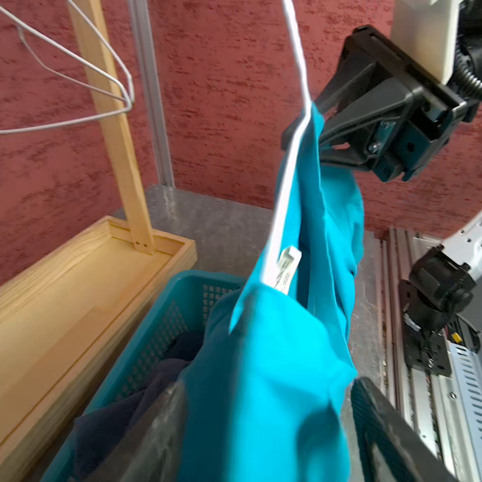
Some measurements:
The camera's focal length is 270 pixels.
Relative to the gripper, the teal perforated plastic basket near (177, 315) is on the left.
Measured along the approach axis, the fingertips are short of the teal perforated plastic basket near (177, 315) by 10.7 inches.
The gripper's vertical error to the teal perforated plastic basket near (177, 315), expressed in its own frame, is 8.2 inches down.
